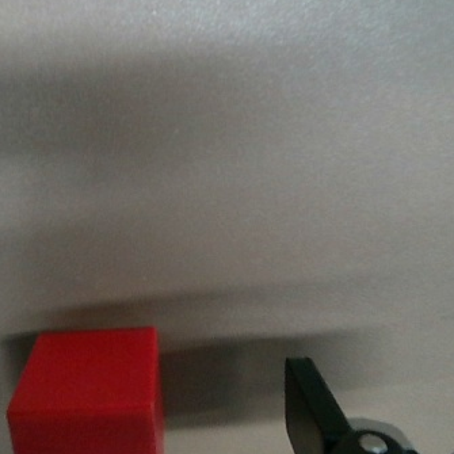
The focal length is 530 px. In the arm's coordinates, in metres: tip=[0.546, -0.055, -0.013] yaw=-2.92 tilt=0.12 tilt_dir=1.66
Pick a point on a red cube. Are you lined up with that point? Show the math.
Red cube: at (86, 407)
Spot straight below the gripper: (131, 369)
Gap right in the image ≈ -0.008 m
Gap up in the image ≈ 0.014 m (as if seen from straight overhead; perspective puts the point's pixel below the landing spot)
Image right, in the arm's axes = (cos(yaw), sin(yaw)) = (cos(-2.92), sin(-2.92)) = (-0.976, -0.220)
Image up, in the arm's axes = (-sin(yaw), cos(yaw)) = (0.220, -0.976)
Move = gap right × image right + gap up × image up = -0.008 × (-0.976, -0.220) + 0.014 × (0.220, -0.976) = (0.011, -0.012) m
Goal = tip + move = (0.546, -0.055) + (0.011, -0.012) = (0.557, -0.067) m
Length of the move = √(0.011² + (-0.012)²) = 0.016 m
Lined up (within 0.02 m)? 0.016 < 0.02, so yes
